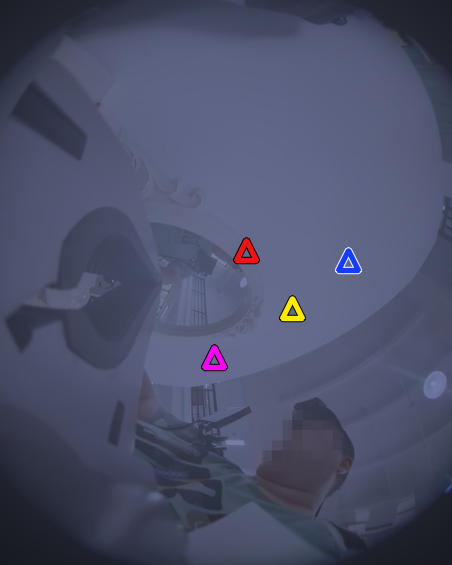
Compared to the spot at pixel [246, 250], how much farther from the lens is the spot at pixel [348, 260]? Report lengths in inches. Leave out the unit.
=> 4.4
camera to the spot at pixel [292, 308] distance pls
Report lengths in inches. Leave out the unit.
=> 24.3
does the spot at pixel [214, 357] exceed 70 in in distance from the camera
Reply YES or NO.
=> NO.
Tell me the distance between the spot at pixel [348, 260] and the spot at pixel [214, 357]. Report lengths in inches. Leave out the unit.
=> 37.9
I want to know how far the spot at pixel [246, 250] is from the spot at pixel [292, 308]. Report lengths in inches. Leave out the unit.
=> 17.1
